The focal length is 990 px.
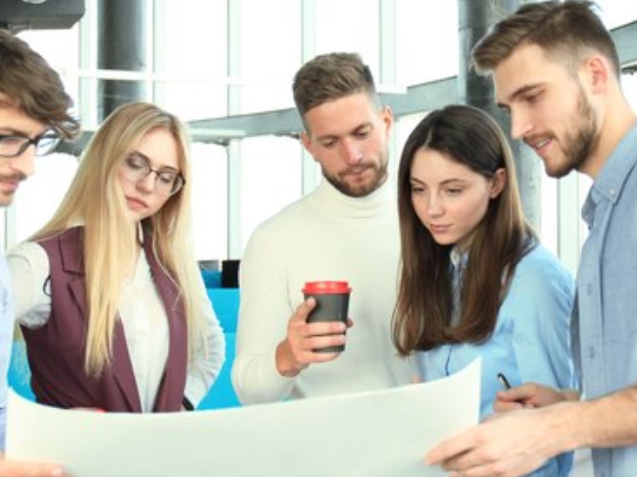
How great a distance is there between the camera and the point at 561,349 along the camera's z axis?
1655 millimetres

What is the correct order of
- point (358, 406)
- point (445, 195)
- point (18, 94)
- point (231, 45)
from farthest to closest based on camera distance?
point (231, 45)
point (445, 195)
point (18, 94)
point (358, 406)

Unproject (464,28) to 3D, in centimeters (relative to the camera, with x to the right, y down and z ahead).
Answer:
(94, -136, 653)

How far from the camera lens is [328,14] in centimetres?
1110

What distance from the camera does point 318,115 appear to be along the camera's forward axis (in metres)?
2.02

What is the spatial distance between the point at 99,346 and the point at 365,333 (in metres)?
0.51

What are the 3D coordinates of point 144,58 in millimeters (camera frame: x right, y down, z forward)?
(-1756, -1824, 10074)

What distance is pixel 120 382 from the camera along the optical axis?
182cm

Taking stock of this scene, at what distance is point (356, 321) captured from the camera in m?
1.95

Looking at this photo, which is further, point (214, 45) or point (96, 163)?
point (214, 45)

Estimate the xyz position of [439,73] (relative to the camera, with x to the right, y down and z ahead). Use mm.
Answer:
(1227, -1666, 10163)

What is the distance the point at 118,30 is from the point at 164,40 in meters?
2.37

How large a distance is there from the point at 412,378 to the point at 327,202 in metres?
0.40

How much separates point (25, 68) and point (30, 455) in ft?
1.99

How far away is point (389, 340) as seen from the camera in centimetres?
195

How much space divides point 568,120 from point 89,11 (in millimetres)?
8310

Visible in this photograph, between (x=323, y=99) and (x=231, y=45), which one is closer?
(x=323, y=99)

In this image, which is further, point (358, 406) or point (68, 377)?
point (68, 377)

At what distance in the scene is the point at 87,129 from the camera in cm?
947

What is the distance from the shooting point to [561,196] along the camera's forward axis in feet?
28.5

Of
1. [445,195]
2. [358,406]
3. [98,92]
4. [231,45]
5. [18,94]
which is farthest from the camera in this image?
[231,45]

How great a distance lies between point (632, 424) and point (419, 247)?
71cm

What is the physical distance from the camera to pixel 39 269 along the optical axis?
181 cm
